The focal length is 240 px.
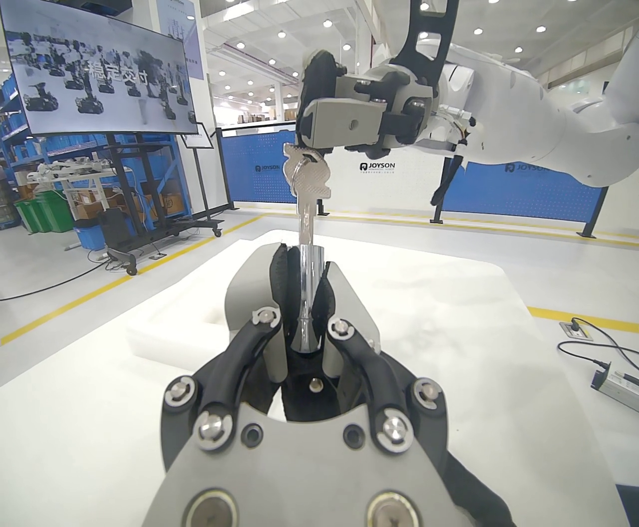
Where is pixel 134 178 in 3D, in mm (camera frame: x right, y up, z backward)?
(-1692, 883, -2285)

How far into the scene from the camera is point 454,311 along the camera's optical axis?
1.236 feet

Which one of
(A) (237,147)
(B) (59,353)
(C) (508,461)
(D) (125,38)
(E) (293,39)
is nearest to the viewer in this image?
(C) (508,461)

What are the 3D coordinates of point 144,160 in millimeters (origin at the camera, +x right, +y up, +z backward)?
(-1445, 962, -2071)

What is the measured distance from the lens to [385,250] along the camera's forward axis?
590mm

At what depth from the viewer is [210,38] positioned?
390.4 centimetres

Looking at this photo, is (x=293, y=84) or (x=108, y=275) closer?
(x=108, y=275)

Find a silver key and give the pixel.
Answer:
(310, 185)

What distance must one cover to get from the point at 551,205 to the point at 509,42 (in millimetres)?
4343

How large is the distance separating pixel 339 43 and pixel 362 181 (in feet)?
11.216

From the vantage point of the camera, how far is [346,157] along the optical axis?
2879 millimetres

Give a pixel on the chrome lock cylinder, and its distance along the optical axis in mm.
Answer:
[310,284], 126 mm

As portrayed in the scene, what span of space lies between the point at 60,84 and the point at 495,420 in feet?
8.186

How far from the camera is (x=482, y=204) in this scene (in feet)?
8.368

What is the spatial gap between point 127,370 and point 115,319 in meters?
0.130

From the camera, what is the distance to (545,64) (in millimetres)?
4137

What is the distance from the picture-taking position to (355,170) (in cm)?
291.5

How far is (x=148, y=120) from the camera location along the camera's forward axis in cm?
195.3

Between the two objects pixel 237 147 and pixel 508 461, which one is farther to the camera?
pixel 237 147
